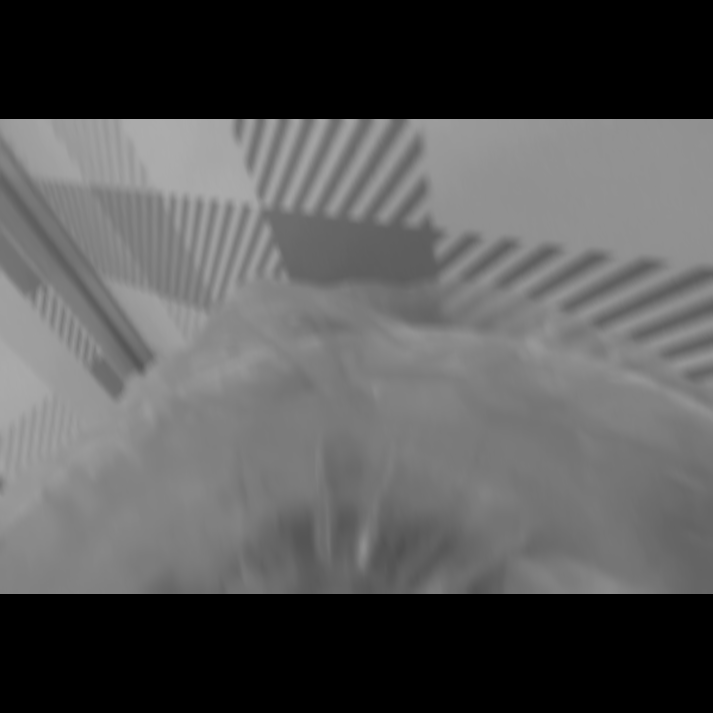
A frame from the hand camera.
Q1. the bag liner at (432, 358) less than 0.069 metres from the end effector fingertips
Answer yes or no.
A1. no

